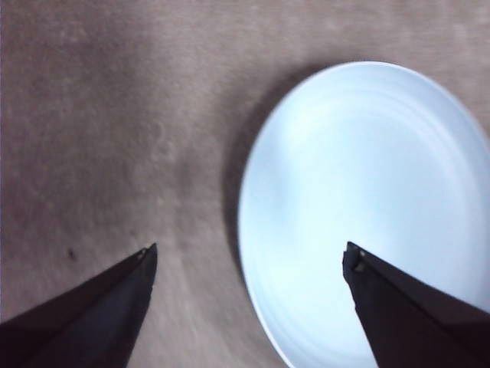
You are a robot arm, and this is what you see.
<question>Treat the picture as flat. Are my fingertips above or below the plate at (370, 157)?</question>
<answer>below</answer>
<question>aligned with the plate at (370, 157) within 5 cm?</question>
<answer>nope</answer>
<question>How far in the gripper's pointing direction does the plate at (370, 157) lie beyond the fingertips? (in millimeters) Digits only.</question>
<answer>112</answer>
